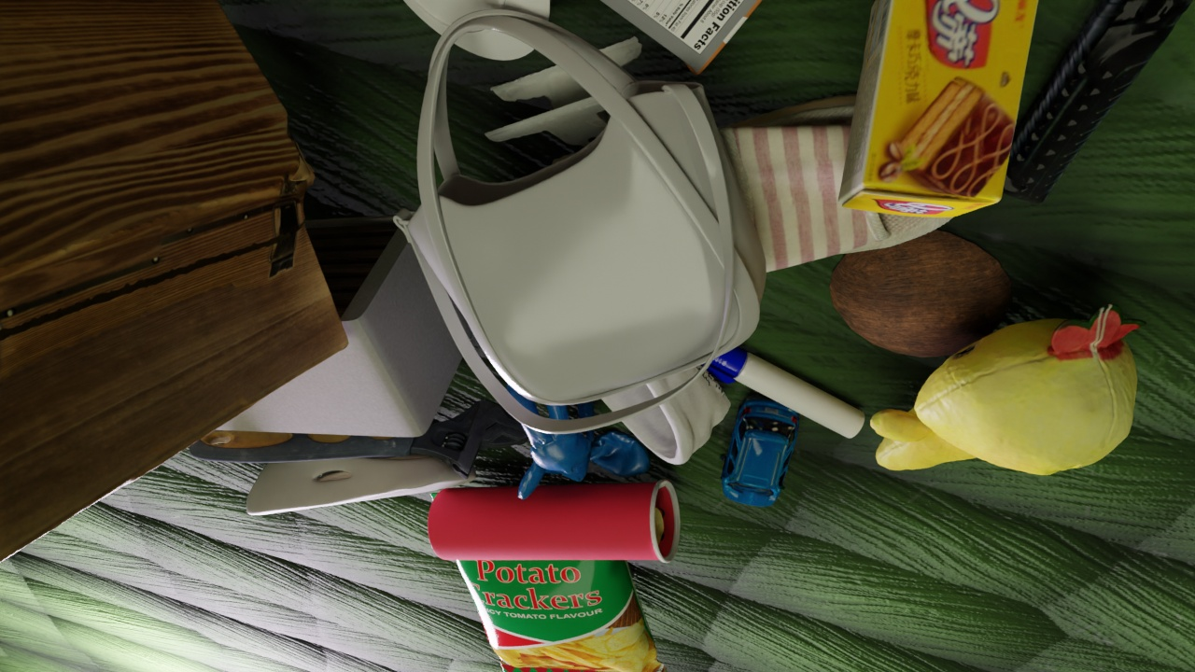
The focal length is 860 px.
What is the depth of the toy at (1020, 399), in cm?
55.4
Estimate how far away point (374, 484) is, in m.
0.773
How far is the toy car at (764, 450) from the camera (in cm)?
69.0
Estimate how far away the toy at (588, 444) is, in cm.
70.9
